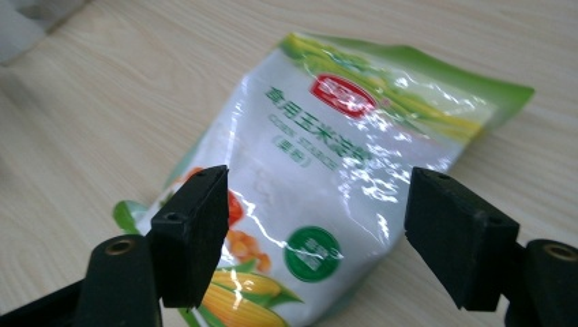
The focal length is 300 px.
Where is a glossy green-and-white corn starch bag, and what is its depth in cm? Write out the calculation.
Position in the image: (326, 170)
Edges: (238, 87), (396, 243)
Span in pixels = √((396 - 238)² + (243 - 87)²) = 222 px
Actual span ≈ 11.6 cm
Depth = focal length × actual span / span in pixels = 300 × 11.6 / 222 = 15.7 cm
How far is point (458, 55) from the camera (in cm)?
21.0
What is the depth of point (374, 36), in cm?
23.1
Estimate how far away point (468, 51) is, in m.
0.21
